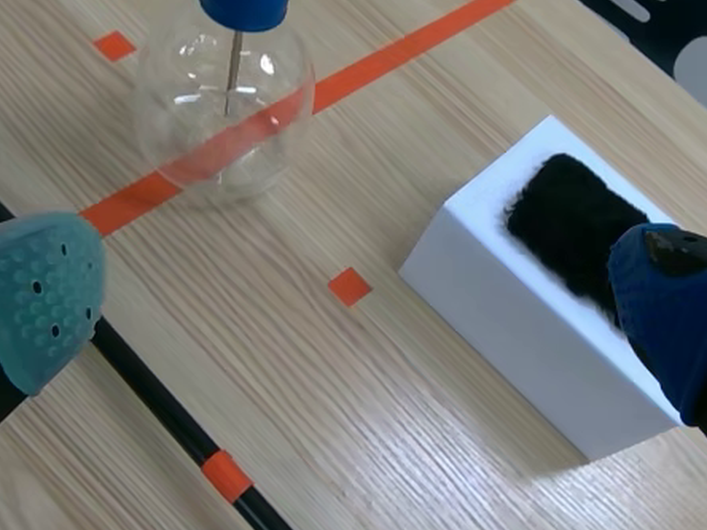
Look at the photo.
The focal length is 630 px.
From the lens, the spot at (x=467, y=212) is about 12 in away.
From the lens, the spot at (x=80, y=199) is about 14 in away.
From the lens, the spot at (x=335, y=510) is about 12 in away.
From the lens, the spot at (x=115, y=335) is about 12 in away.
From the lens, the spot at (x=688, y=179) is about 19 in away.
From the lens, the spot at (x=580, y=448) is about 14 in away.
